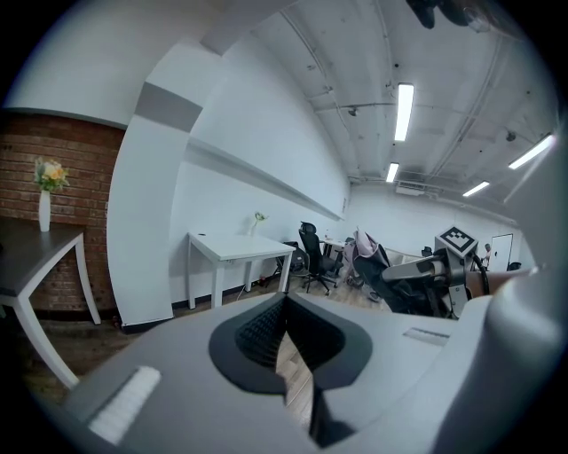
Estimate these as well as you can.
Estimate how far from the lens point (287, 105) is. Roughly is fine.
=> That's 145 centimetres.
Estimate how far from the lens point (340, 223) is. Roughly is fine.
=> That's 493 centimetres.
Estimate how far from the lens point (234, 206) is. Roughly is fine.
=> That's 133 centimetres.
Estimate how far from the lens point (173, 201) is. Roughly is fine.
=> That's 86 centimetres.
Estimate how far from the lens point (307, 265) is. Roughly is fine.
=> That's 179 centimetres.
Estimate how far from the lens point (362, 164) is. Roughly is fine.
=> That's 375 centimetres.
